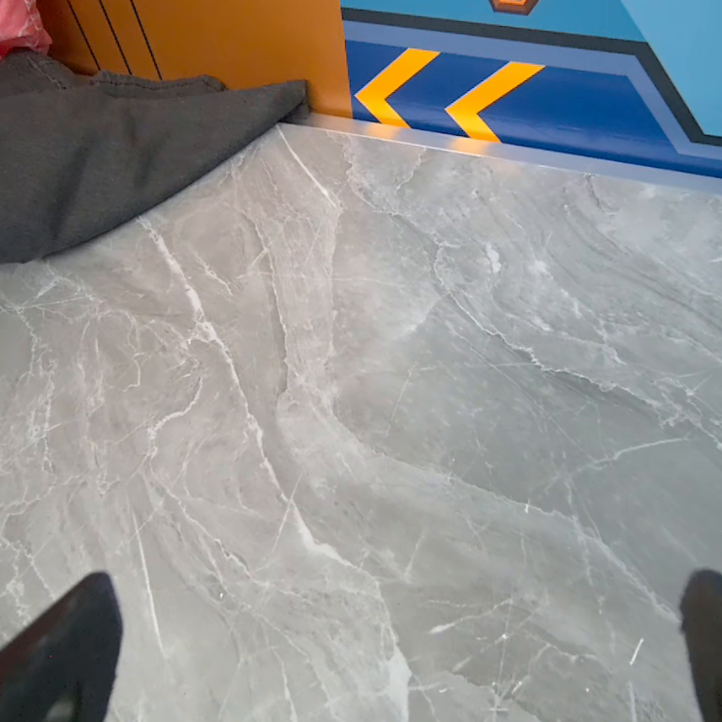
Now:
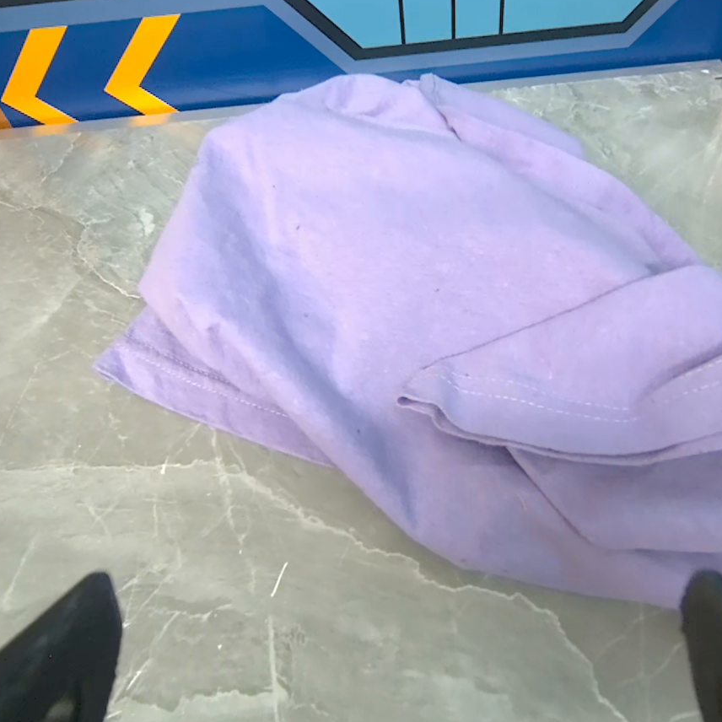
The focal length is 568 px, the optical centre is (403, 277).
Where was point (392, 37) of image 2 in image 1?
out of view
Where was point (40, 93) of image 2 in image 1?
[390, 97]
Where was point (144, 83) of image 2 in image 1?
[482, 112]
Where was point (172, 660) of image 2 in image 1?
[547, 684]
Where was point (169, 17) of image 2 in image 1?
[534, 66]
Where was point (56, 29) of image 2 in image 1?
[429, 53]
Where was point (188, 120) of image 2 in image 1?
[518, 159]
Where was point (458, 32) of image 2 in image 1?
out of view
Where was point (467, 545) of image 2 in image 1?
out of view
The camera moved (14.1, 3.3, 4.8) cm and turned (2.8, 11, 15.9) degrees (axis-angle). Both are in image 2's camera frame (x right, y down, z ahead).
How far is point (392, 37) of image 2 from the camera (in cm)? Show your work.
Same point in image 1: out of view, so can't triangulate
Depth by eye ≈ 42.2 cm
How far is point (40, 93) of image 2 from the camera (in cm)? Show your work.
Same point in image 1: (390, 97)
Lens distortion: small, but non-square pixels can throw off triangulation
Depth by eye ≈ 44.1 cm
